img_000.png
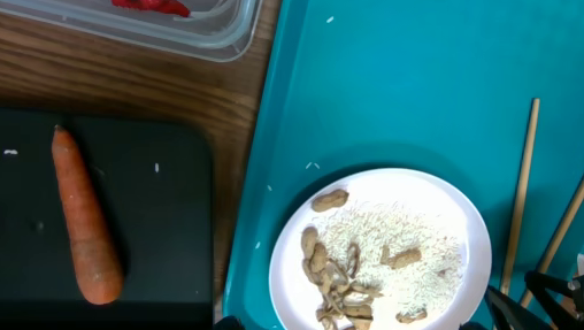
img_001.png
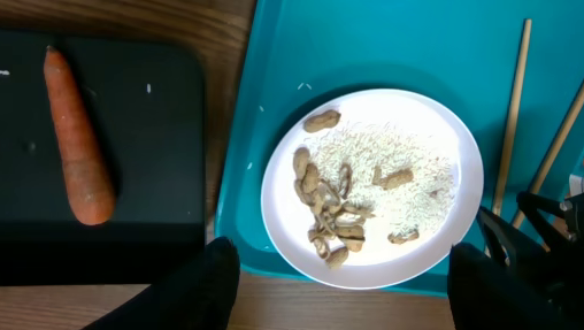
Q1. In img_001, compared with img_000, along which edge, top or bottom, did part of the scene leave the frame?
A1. top

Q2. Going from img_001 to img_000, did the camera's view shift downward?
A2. no

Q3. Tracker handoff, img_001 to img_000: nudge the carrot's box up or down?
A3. down

